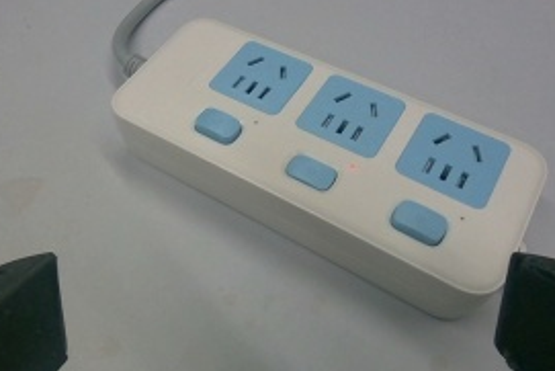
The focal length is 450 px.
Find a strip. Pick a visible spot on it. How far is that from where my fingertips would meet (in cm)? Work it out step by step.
Where the fingertips would meet: at (274, 265), depth ≈ 11.2 cm
Strip: at (328, 156), depth ≈ 16.8 cm
Ahead = object depth − fingertip depth = 16.8 − 11.2 = 5.6 cm
Right of the fingertips ≈ 2.5 cm
Down from the fingertips ≈ -3.8 cm
Total distance = √(ahead² + right² + down²) = √(5.6² + 2.5² + (-3.8)²) = 7.2 cm
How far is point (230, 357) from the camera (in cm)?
16.3
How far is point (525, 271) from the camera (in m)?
0.08
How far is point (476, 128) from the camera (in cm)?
17.2
